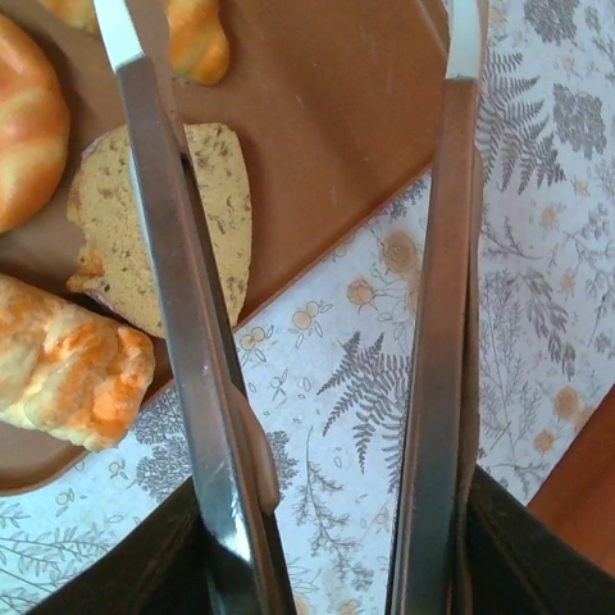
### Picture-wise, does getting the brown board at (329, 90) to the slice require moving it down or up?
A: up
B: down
B

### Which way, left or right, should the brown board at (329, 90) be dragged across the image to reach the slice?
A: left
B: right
A

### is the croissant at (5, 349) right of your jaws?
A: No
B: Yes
A

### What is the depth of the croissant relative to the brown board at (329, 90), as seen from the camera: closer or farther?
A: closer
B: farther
A

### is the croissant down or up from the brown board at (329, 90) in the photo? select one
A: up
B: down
B

